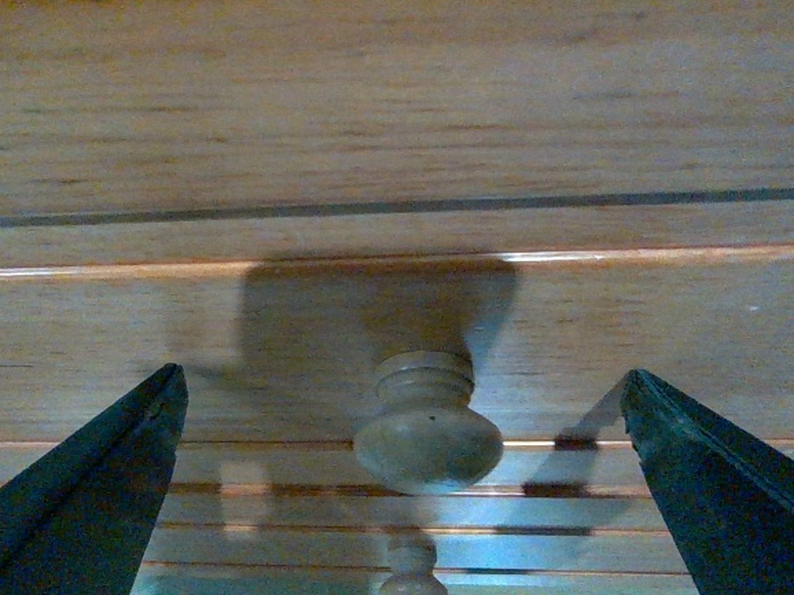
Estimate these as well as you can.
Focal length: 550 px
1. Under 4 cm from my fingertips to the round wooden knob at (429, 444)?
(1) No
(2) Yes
(2) Yes
